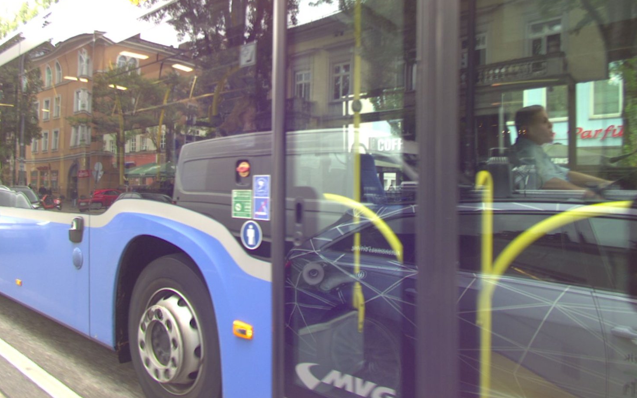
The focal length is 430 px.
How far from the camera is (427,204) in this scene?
13.2 feet

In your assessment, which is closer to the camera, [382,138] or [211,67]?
[382,138]

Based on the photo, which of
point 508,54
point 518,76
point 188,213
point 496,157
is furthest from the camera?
point 188,213

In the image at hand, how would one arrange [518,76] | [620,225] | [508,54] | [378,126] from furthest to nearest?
[518,76] > [508,54] > [620,225] > [378,126]

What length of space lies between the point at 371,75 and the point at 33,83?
3372 mm

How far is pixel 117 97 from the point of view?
6073 mm

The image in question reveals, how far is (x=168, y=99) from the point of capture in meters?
5.58

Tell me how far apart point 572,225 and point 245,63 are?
5.39ft

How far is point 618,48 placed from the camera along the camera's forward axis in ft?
3.80

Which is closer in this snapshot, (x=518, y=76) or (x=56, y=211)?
(x=56, y=211)

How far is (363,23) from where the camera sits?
160 centimetres

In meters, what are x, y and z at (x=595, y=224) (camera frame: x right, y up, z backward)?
(1.15, -0.10, -1.95)

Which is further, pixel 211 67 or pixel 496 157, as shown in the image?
pixel 496 157

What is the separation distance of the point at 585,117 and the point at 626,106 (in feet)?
0.44

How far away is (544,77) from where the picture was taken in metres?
3.38

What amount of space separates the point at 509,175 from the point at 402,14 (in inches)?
67.0

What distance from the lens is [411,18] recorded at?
4.95 ft

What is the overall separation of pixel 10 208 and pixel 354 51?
3.87m

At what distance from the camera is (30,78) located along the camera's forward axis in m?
3.82

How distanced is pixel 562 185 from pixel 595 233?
88cm

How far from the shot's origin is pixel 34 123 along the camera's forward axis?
7.86 m

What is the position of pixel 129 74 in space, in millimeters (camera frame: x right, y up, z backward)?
(-1194, 763, -2603)

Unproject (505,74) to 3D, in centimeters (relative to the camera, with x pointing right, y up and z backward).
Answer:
(144, 94, -349)
